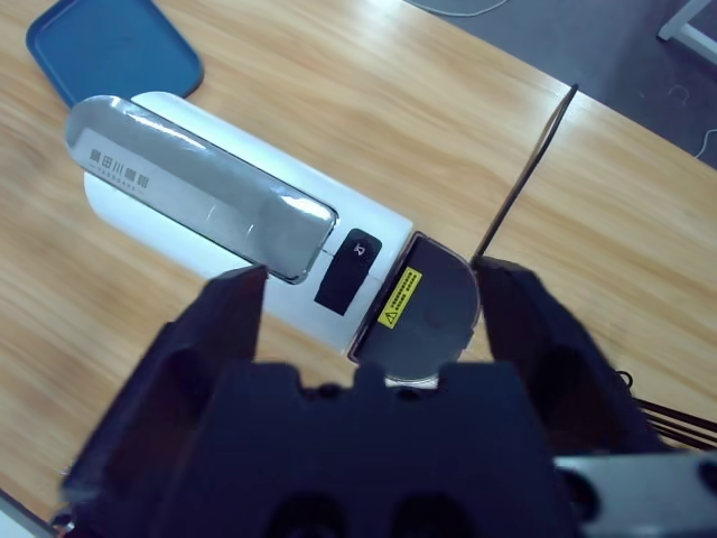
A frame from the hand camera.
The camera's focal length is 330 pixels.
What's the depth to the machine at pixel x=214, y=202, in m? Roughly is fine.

0.19m

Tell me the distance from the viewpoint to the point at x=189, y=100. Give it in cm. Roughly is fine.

43cm

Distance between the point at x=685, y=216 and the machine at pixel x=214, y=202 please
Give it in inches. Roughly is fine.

21in

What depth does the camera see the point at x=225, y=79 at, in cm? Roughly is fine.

43cm

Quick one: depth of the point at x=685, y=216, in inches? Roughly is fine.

16in

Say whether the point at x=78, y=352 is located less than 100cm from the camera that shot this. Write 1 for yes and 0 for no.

1

